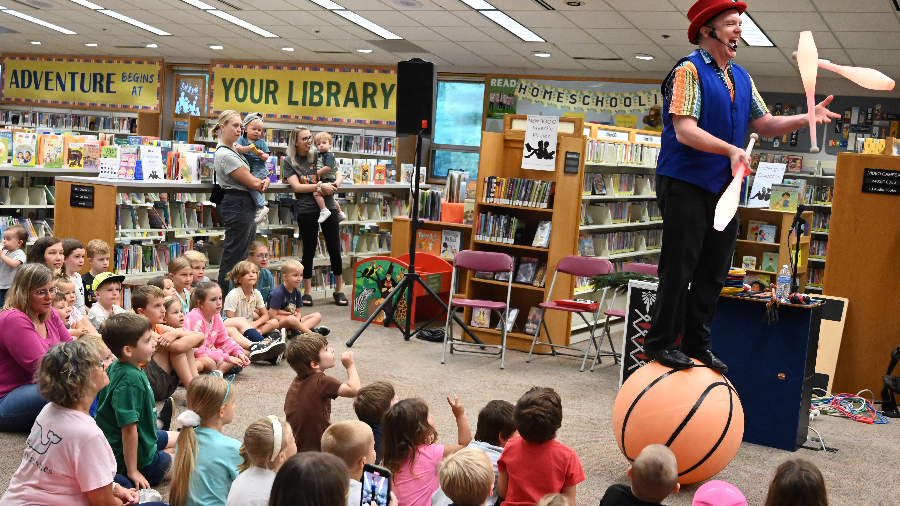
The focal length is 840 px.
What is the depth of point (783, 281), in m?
5.531
